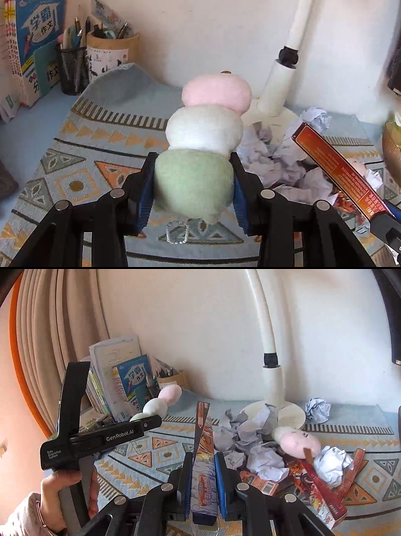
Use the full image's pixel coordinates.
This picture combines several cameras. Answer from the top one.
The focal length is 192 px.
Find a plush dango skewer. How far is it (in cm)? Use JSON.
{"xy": [206, 130], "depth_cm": 12.0}
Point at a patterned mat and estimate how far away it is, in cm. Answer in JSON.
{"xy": [91, 149], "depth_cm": 23.4}
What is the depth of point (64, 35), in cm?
27.0
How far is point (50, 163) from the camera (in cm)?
19.4
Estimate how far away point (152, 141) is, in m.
0.269
